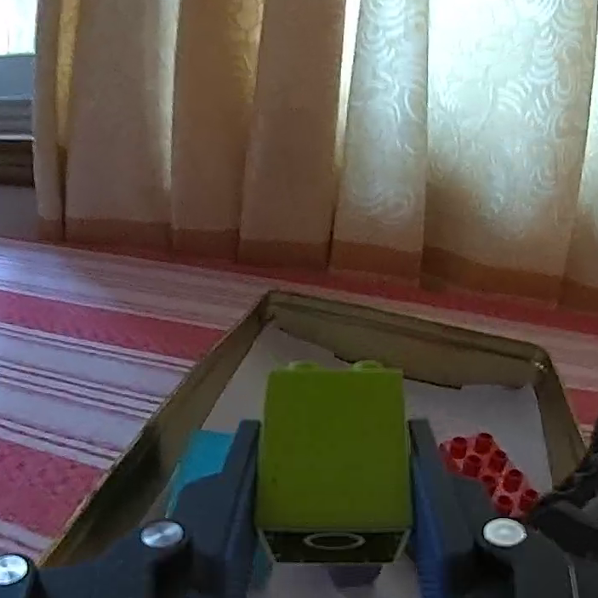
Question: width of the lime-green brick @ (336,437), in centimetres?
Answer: 3.1

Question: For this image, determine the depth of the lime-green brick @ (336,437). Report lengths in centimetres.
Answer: 10.8

